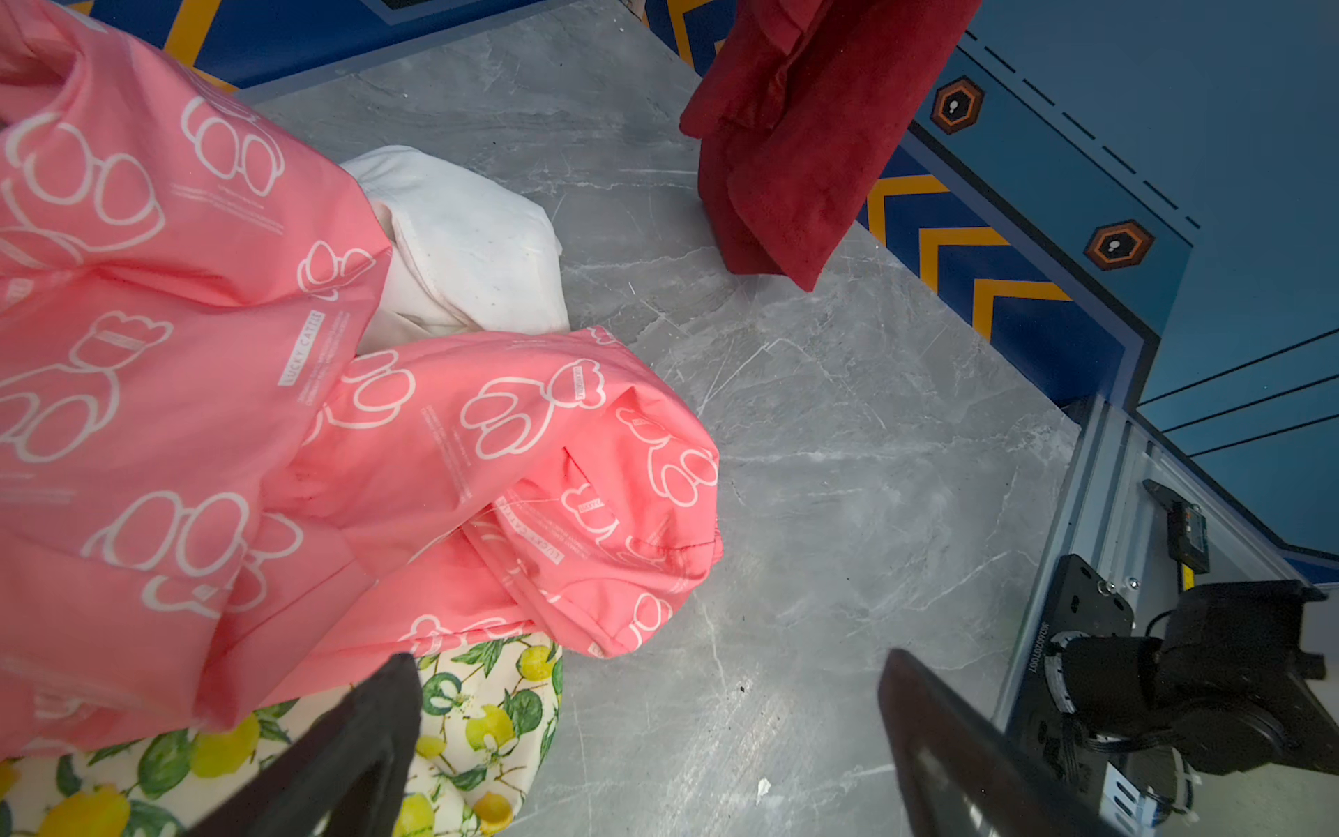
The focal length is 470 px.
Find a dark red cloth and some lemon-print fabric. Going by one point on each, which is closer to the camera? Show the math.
Dark red cloth: pixel (811, 94), depth ~ 31.6 cm
Lemon-print fabric: pixel (141, 789), depth ~ 17.4 cm
Comparison: 17.4 < 31.6
Closer to the camera: lemon-print fabric
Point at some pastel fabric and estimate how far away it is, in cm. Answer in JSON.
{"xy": [276, 510], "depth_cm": 17.3}
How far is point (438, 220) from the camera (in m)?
0.294
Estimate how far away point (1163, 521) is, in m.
0.467
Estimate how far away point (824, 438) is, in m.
0.392
